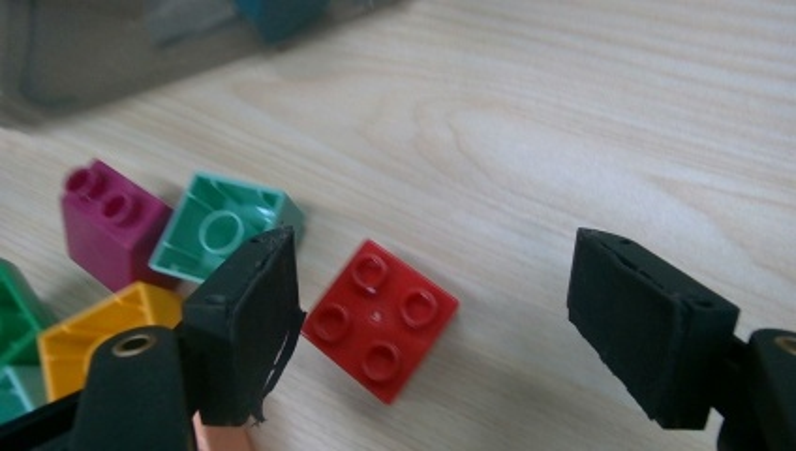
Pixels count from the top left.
Operator: Does the width of the red brick located at 380,318 exceed 2 centimeters? Return a boolean.
Robot: True
Operator: how far away is the teal brick located at 220,228 from the yellow brick located at 79,341
(Unit: cm) A rough figure will do.
Robot: 5 centimeters.
Operator: Let me know the depth of the teal brick located at 220,228. (Unit: cm) A rough figure will do.
Robot: 12 centimeters.
Operator: Camera-to-red brick located at 380,318 range? (Unit: cm) A rough figure will do.
Robot: 11 centimeters.
Operator: how far apart the magenta brick located at 100,220 and the red brick located at 380,318
(Unit: cm) A rough figure will do.
Robot: 8 centimeters.
Operator: What is the depth value of the magenta brick located at 100,220? (Unit: cm) A rough figure will do.
Robot: 11 centimeters.
